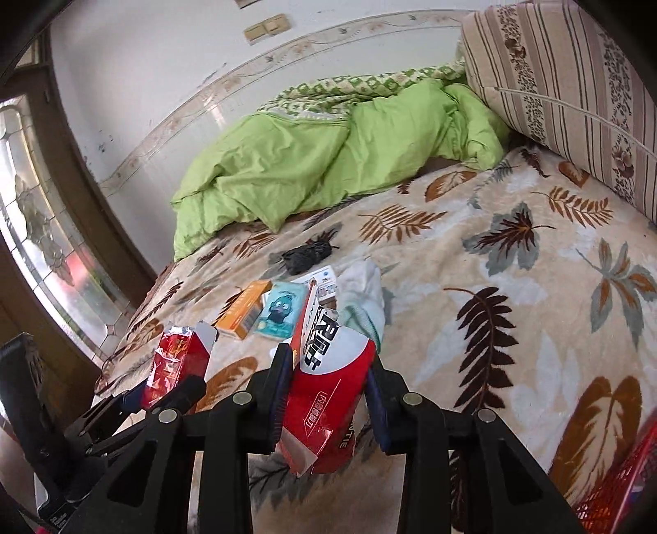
[INFO] straight-line distance pixel x=153, y=456 to the bed at x=534, y=328: 11 inches.
[INFO] distant one of pixel x=289, y=167, the bed at x=534, y=328: Pixel x=289, y=167.
[INFO] pixel x=365, y=244 camera distance: 16 inches.
[INFO] pixel x=292, y=183 distance to camera: 23 inches.
